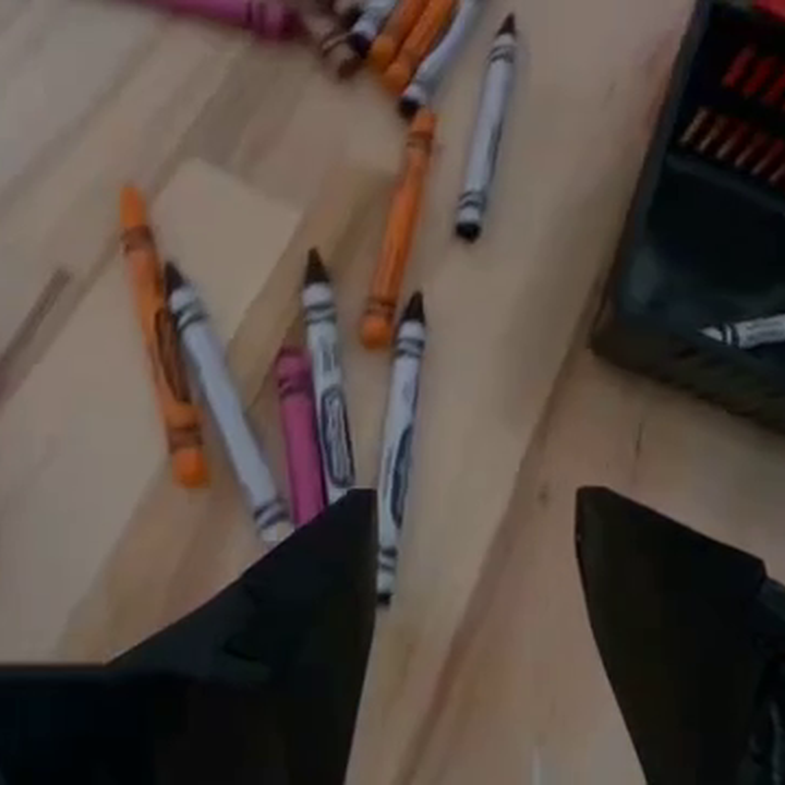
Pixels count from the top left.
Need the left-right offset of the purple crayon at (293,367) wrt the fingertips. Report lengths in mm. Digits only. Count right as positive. -47
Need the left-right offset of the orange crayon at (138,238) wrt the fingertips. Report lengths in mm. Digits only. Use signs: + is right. -92
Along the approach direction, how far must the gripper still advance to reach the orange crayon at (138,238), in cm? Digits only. 11.0
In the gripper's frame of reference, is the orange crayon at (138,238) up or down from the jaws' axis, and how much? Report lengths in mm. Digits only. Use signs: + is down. -29
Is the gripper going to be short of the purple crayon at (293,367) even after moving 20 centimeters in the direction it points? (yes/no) No.
